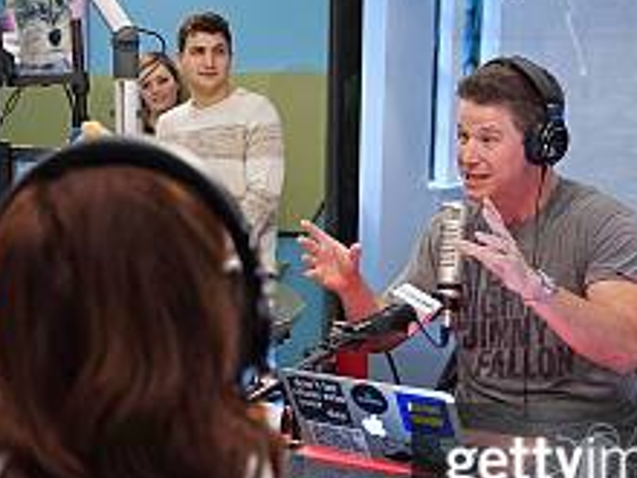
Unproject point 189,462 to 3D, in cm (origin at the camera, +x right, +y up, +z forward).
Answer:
(-9, -16, 82)

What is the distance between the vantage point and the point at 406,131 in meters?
6.31

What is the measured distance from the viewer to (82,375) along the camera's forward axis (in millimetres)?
833

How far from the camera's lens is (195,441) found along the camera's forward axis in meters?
0.83

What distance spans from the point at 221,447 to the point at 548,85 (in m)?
1.70

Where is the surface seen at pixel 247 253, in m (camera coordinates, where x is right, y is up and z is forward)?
(-0.06, -0.01, 0.93)

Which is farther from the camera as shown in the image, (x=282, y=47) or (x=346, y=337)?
(x=282, y=47)

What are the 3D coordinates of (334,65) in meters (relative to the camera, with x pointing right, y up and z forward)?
(0.06, 0.72, 5.03)

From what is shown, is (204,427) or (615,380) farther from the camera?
(615,380)

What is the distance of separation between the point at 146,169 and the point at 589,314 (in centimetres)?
156

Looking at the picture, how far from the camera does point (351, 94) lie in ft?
16.8

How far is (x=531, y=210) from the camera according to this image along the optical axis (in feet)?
8.15

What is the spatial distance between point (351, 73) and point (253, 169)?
0.88m

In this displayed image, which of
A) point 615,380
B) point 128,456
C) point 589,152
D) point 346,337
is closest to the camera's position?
point 128,456

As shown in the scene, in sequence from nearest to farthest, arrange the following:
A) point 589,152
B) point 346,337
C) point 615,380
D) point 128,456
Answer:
point 128,456 < point 346,337 < point 615,380 < point 589,152

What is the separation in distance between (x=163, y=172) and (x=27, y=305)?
5.4 inches

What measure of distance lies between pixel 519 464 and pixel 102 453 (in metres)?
1.11

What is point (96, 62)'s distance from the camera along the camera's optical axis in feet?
18.1

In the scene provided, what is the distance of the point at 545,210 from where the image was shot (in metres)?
2.48

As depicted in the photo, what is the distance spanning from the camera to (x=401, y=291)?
193 cm

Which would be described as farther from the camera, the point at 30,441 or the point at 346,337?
the point at 346,337

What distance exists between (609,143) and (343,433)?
123 inches

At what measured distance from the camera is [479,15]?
6702 millimetres
